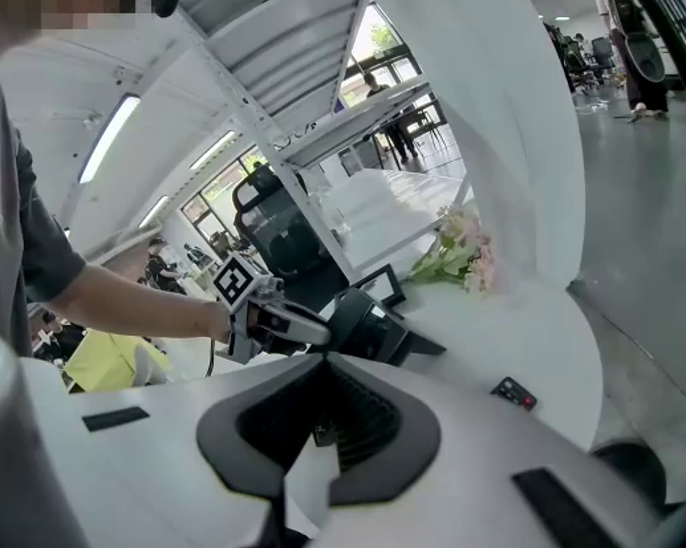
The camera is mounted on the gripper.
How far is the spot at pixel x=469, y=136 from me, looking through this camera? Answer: About 14.4 inches
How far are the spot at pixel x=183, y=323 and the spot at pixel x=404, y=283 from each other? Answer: About 16.2 inches
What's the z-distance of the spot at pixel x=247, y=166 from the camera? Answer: About 151.6 inches
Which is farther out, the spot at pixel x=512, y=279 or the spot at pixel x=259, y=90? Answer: The spot at pixel x=259, y=90
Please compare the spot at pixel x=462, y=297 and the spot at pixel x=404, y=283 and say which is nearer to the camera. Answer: The spot at pixel x=462, y=297
